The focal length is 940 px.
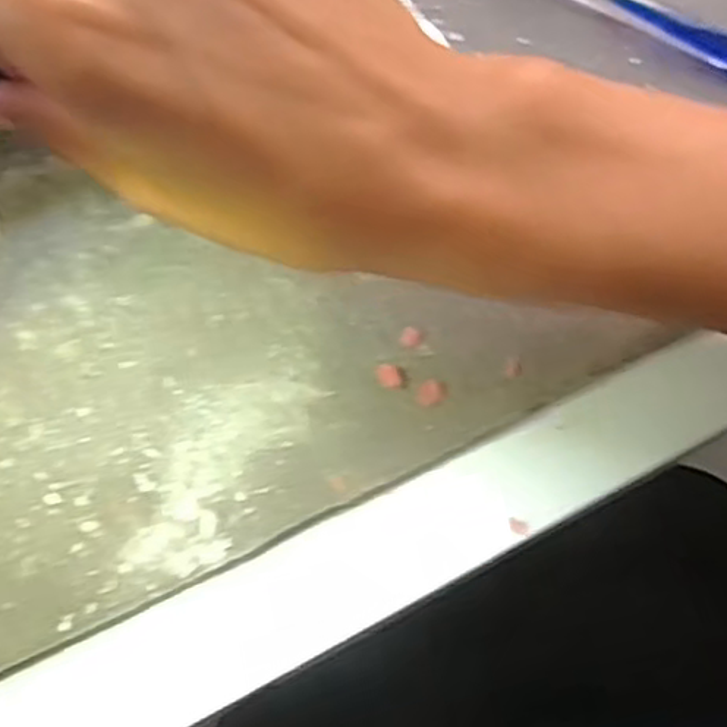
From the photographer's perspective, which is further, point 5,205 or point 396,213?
point 5,205

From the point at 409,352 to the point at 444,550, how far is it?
5.5 cm

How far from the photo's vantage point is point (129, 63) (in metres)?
0.19

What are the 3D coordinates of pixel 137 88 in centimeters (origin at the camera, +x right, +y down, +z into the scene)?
(-4.6, -5.7, 19.3)

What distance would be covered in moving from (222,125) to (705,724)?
0.37 m

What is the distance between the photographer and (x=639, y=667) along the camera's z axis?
0.44 meters

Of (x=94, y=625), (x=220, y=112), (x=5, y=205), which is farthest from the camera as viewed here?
(x=5, y=205)

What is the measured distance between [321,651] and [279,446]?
54mm

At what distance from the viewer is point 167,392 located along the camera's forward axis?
10.47 inches

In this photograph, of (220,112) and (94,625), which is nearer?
(220,112)

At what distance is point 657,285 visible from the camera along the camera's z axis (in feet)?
0.68

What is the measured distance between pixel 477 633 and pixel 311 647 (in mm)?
227

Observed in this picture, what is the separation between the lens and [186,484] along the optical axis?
0.26 metres

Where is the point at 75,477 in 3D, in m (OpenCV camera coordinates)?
(-0.075, 0.029, 0.260)

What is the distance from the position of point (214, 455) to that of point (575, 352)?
0.10 metres

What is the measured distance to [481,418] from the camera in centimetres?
26.0

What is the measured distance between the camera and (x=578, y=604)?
1.489 feet

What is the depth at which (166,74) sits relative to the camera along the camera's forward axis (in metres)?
0.19

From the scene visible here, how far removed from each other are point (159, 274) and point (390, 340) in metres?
0.07

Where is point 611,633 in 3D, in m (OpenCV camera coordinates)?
(0.120, 0.128, 0.450)

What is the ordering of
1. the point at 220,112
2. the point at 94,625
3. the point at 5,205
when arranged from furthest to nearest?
the point at 5,205 > the point at 94,625 > the point at 220,112

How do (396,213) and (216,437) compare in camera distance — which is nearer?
(396,213)

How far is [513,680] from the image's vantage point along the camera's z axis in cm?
44.8
